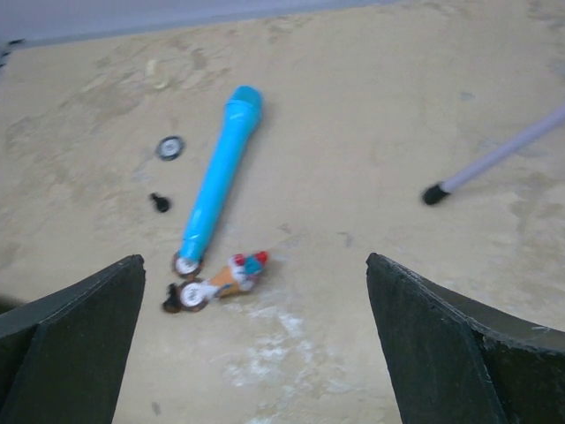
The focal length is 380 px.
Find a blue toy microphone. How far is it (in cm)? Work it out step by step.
Pixel: (246, 99)
Endpoints: (186, 278), (251, 88)
Span in the image = √((251 - 186)² + (278 - 88)²) = 201 px
True span ≈ 25.0 cm
Depth = focal length × true span / span in the image = 380 × 25.0 / 201 = 47.3 cm
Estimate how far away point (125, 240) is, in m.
0.490
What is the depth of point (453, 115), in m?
0.454
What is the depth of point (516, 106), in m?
0.440
